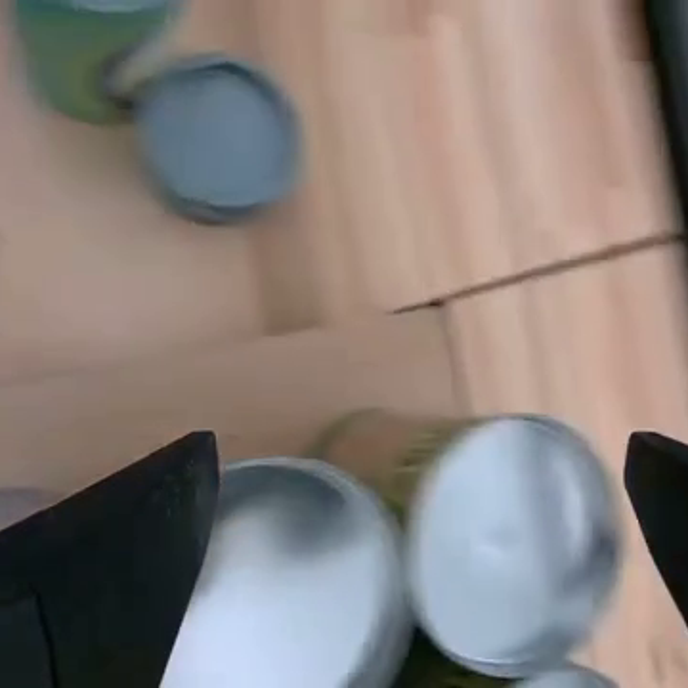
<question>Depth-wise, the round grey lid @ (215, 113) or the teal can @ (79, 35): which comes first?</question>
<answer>teal can</answer>
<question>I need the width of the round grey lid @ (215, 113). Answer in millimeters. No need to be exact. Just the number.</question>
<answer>64</answer>
